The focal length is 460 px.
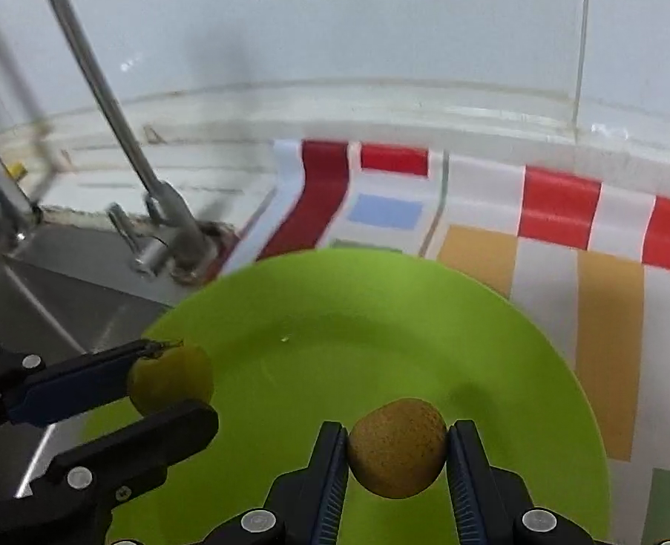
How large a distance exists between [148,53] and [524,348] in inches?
12.65

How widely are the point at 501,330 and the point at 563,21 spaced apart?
5.95 inches

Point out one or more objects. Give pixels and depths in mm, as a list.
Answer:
- lime-green plate (427, 322): 190 mm
- brown speckled round fruit (399, 453): 105 mm
- curved tap (161, 240): 259 mm

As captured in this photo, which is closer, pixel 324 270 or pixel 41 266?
pixel 324 270

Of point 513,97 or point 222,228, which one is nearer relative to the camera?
point 513,97

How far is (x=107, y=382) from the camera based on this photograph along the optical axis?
13.8 cm

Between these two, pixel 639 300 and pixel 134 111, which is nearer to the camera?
pixel 639 300

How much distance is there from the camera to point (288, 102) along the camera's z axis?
0.28 m

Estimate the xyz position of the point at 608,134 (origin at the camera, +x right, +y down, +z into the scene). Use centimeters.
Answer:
(14.1, -7.7, 20.4)

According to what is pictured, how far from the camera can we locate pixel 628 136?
0.654 feet

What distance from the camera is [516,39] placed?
19.5 centimetres

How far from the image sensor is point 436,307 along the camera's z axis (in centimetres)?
19.1

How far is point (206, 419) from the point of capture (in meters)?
0.13

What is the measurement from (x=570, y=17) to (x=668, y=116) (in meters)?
0.07

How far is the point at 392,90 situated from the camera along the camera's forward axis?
250mm

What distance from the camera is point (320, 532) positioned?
0.248ft

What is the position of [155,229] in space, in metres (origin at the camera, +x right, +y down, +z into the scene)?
(-0.109, -0.027, 0.262)

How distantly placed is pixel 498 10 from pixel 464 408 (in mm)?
186
